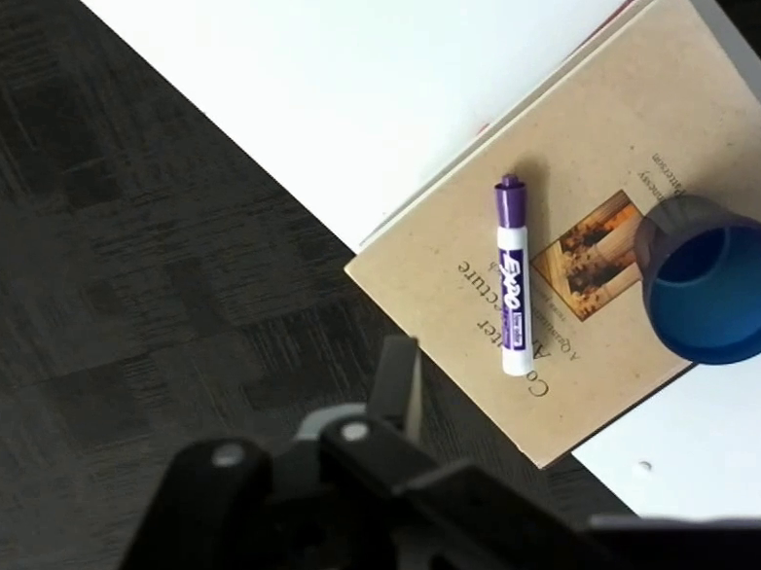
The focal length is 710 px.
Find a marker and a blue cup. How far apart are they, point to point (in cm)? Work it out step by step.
Marker: pixel (514, 288), depth ≈ 41.3 cm
Blue cup: pixel (723, 302), depth ≈ 39.9 cm
Offset across the image ≈ 11.6 cm
Depth offset = 41.3 - 39.9 = 1.4 cm
Straight-line distance = √(offset across the image² + depth offset²) = √(11.6² + 1.4²) = 11.7 cm
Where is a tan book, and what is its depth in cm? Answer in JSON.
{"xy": [601, 141], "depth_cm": 39.9}
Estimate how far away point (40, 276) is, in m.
1.204
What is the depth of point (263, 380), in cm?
127.9
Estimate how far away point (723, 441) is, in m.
0.592
